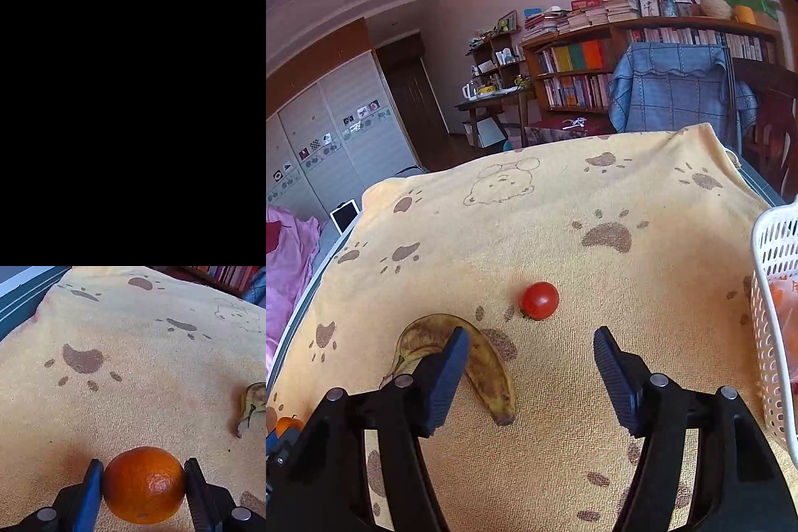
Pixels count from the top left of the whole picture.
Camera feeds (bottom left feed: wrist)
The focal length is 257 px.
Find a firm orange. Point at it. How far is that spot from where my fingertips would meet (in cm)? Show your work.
Where the fingertips would meet: at (143, 466), depth ≈ 13.1 cm
Firm orange: at (144, 484), depth ≈ 10.0 cm
Forward = object depth - fingertip depth = 10.0 - 13.1 = -3.1 cm
Right of the fingertips ≈ 0.0 cm
Down from the fingertips ≈ -0.1 cm
Straight-line distance = √(forward² + right² + down²) = √((-3.1)² + 0.0² + (-0.1)²) = 3.1 cm
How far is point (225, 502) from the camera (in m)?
0.08
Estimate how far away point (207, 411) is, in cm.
22.4
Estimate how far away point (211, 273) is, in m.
1.61
